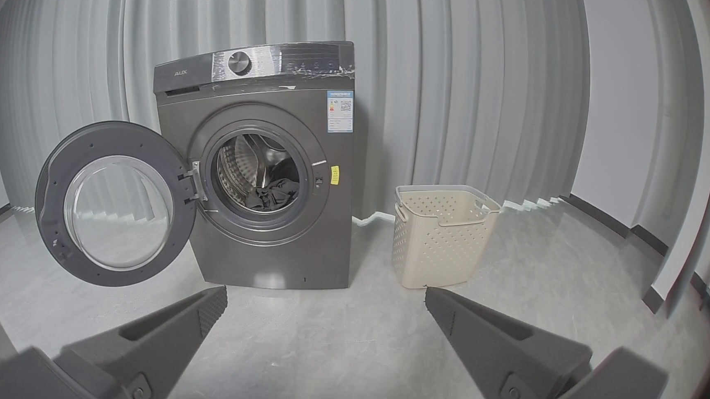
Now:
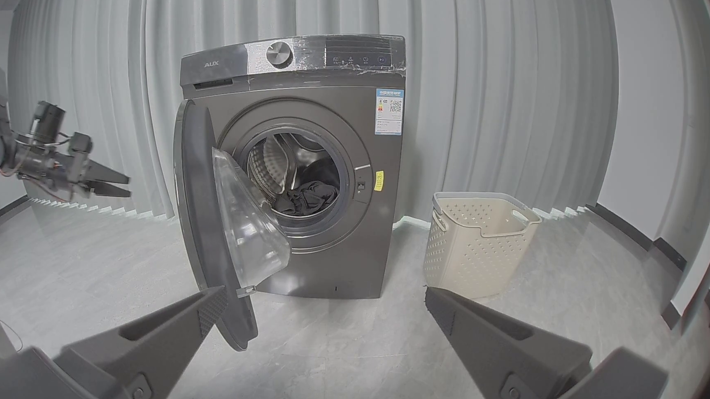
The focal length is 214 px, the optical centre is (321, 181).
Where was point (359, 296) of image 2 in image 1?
[329, 287]
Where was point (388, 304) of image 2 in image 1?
[356, 294]
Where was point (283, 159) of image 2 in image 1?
[254, 159]
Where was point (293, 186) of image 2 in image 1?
[263, 184]
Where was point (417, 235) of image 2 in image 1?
[387, 228]
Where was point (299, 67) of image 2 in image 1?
[257, 74]
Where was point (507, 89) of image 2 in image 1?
[472, 86]
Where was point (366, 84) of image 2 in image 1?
[317, 87]
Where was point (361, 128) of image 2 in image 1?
[315, 127]
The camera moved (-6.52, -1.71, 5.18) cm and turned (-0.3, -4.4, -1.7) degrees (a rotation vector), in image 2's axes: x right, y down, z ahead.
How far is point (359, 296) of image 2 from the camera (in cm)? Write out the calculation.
In image 1: (329, 287)
Lens distortion: too large to triangulate
Depth by eye ≈ 70.9 cm
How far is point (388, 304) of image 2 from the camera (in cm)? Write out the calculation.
In image 1: (356, 294)
Lens distortion: too large to triangulate
Depth by eye ≈ 69.8 cm
